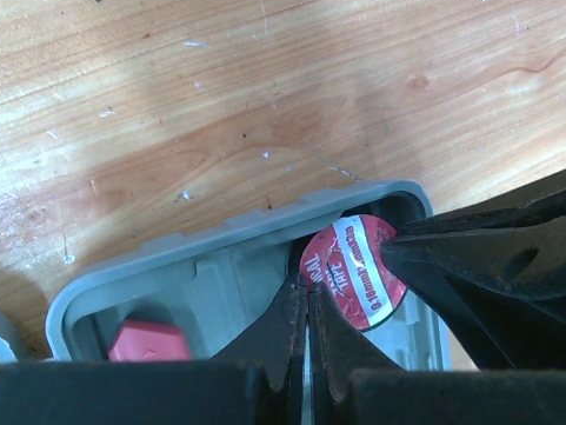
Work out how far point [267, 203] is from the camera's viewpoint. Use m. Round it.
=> Depth: 0.16 m.
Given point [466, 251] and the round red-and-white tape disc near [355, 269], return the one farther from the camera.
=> The round red-and-white tape disc near [355, 269] is deeper.
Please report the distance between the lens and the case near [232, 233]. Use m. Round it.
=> I'd say 0.14 m.
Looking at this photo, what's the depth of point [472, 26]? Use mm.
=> Close to 172 mm.
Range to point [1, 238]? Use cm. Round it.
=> Roughly 13 cm from the viewpoint.
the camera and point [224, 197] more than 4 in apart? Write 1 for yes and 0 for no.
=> 1
